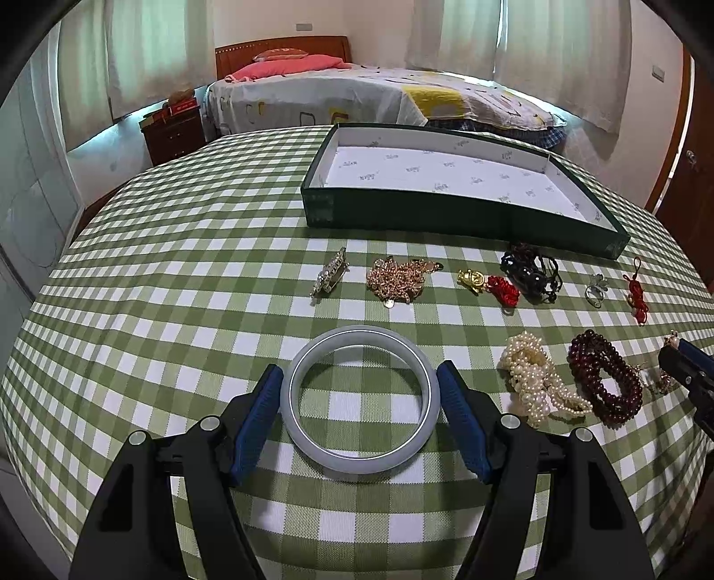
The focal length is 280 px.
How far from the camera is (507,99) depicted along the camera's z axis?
93.9cm

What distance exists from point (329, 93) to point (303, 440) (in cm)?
85.0

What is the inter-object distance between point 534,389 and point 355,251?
14.5 centimetres

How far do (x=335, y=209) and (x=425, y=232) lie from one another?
0.239ft

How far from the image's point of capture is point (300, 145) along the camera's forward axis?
35.4 cm

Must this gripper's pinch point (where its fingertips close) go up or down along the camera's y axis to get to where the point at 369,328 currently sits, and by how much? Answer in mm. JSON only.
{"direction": "up", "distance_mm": 20}

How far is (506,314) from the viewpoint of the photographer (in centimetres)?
15.8

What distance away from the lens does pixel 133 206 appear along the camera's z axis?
0.267 meters

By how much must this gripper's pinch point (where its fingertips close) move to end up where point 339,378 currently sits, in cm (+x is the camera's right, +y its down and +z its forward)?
(-1.0, 0.5, 0.1)

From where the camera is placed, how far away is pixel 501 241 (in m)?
0.207

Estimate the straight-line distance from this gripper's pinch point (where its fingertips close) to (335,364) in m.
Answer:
0.014

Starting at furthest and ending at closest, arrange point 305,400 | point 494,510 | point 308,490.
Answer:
point 305,400 → point 308,490 → point 494,510

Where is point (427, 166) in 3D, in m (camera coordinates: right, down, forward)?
(0.081, -0.160, 0.298)

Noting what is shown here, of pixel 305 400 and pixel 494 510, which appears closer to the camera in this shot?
pixel 494 510

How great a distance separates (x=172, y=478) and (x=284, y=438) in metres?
0.066

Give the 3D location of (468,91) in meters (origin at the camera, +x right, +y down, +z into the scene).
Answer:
(0.413, -0.798, 0.769)

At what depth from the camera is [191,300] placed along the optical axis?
0.532 feet

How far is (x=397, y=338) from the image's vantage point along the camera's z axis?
0.130 metres

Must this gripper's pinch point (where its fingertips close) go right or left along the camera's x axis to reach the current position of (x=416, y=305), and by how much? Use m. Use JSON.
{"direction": "right", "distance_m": 0.033}

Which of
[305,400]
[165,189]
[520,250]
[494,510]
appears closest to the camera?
[494,510]

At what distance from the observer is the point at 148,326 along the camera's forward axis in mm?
146

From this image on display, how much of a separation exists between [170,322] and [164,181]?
30.8cm

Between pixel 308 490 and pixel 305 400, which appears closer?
pixel 308 490

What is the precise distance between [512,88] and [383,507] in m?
2.051

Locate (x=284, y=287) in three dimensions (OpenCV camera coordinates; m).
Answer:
(-0.048, -0.007, 0.170)

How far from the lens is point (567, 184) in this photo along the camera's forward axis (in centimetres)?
27.9

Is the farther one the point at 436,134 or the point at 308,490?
the point at 436,134
